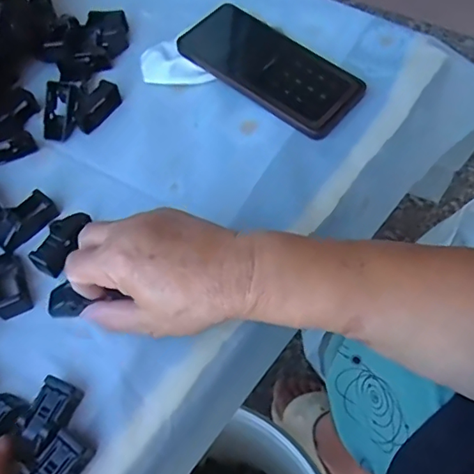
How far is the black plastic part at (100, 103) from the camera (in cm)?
44.0
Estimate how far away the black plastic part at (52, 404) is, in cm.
30.3
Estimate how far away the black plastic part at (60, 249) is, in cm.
36.2
